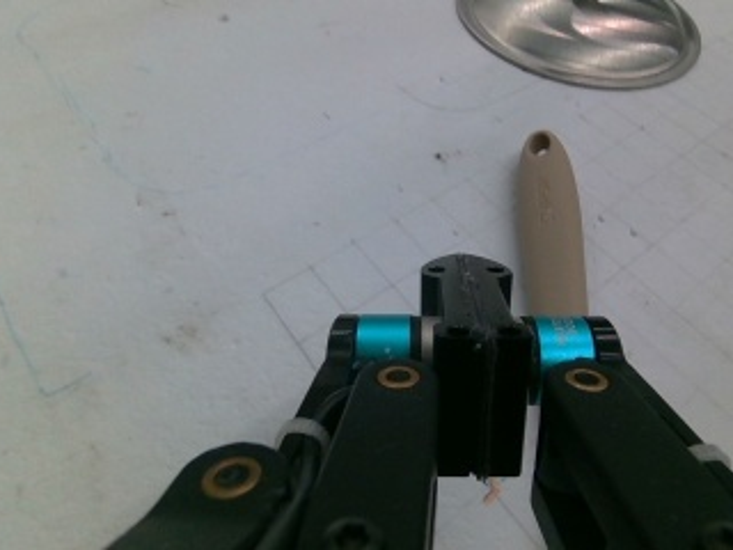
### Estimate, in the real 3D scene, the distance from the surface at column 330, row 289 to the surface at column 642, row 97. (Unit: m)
0.199 m.

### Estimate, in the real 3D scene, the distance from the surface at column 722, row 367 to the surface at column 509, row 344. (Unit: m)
0.144 m.

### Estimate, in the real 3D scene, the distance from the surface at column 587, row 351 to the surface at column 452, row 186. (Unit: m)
0.149 m.

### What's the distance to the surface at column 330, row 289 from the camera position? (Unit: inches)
7.1 in.

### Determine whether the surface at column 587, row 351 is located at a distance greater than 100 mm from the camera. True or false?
False.

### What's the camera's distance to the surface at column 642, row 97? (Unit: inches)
9.8 in.

